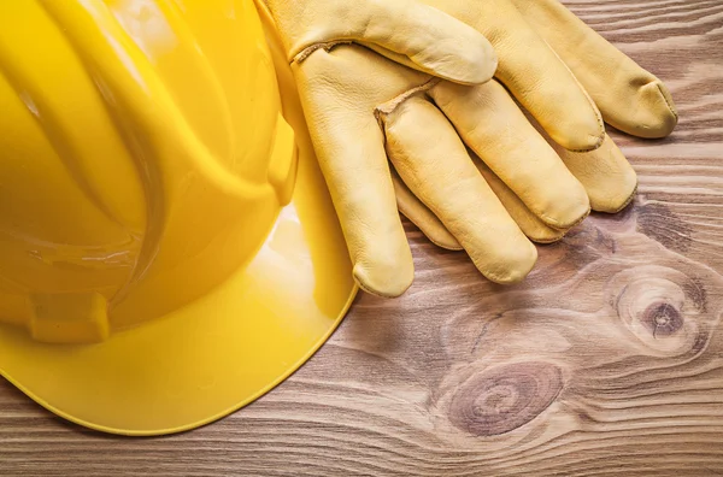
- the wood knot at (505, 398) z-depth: 46.0 centimeters
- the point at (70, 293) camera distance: 41.3 centimeters
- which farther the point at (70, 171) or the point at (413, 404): The point at (413, 404)
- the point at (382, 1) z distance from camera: 42.7 centimeters
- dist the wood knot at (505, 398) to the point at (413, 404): 4.0 centimeters
